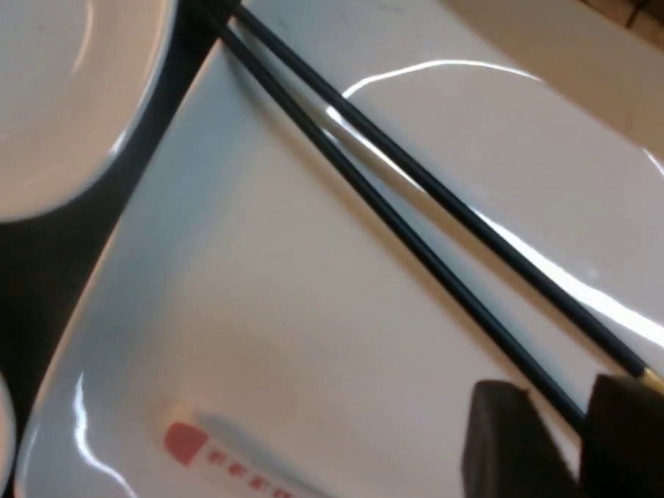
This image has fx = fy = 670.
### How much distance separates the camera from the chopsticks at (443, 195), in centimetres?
It's roughly 23.6 centimetres from the lens.

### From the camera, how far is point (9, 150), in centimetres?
Estimated at 21.4 centimetres.

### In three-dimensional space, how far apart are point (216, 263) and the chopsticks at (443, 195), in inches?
3.3 inches

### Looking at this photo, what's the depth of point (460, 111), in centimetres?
Maybe 23.8 centimetres.

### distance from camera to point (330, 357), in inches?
It's about 9.3 inches away.

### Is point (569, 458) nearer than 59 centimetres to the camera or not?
Yes

